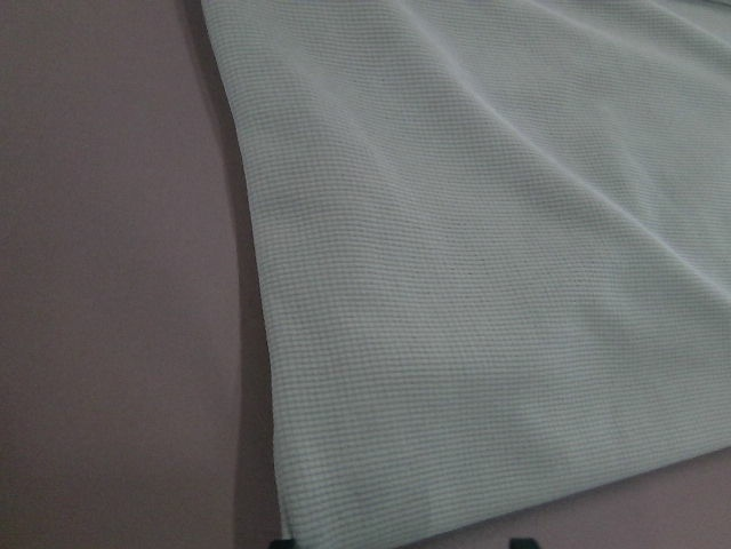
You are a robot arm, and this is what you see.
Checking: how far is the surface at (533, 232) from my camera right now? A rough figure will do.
Seen from the camera, the surface at (533, 232) lies at a depth of 23 cm.
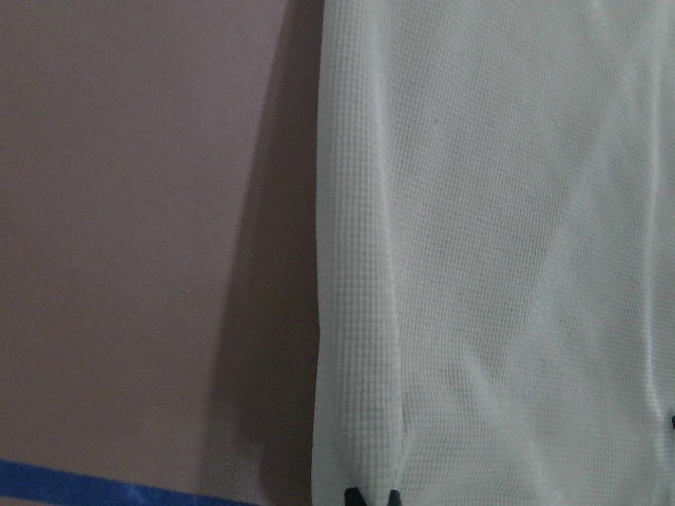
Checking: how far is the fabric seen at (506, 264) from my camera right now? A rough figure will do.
Seen from the camera, the fabric seen at (506, 264) lies at a depth of 22 cm.
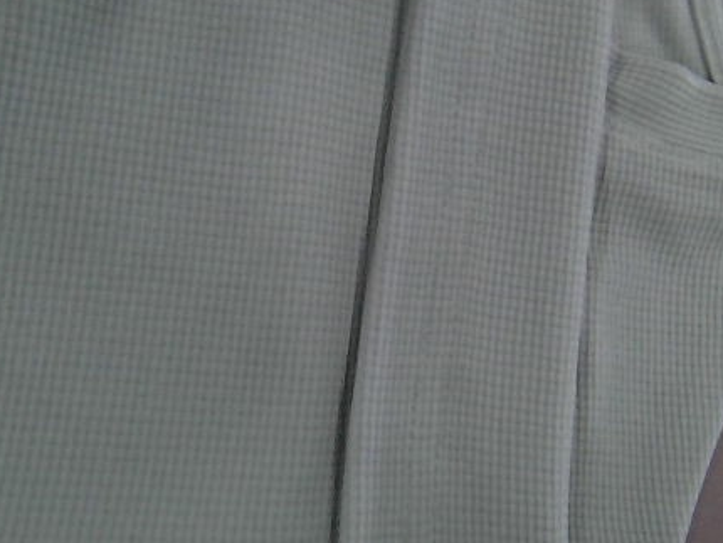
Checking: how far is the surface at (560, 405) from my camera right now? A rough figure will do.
Seen from the camera, the surface at (560, 405) lies at a depth of 18 cm.
